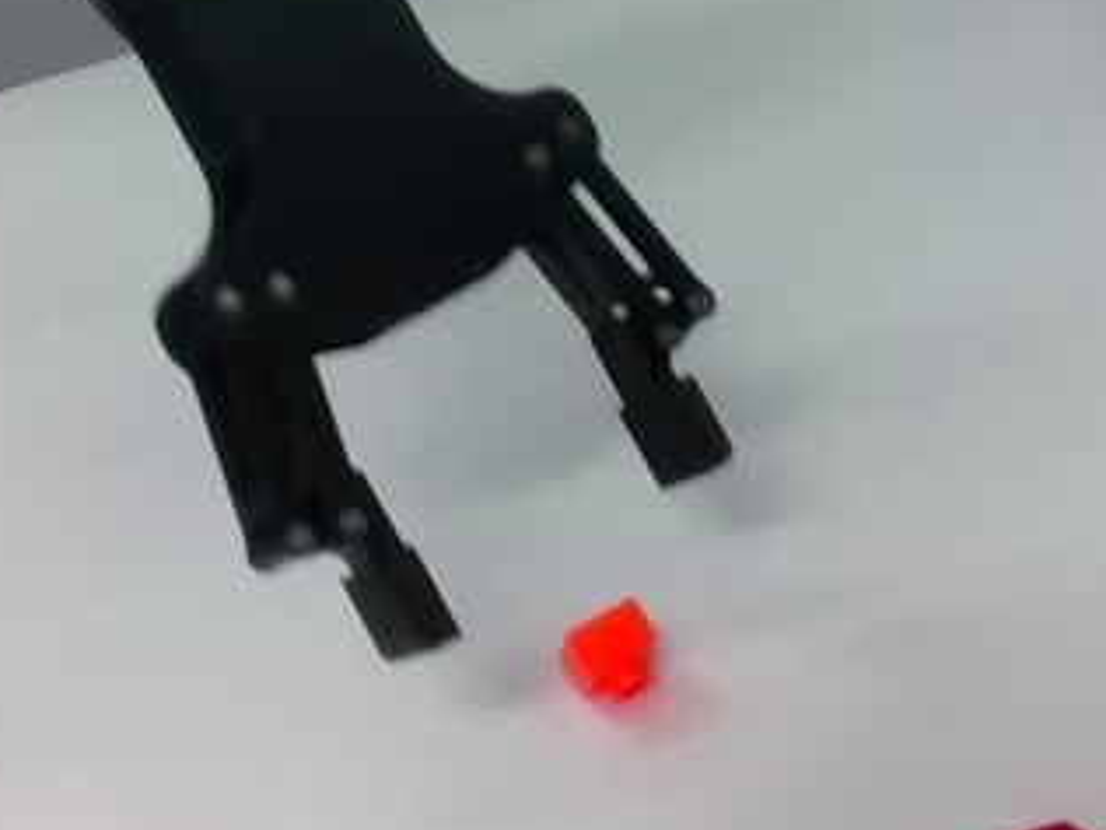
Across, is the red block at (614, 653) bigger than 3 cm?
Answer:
No
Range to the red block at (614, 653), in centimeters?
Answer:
39.7
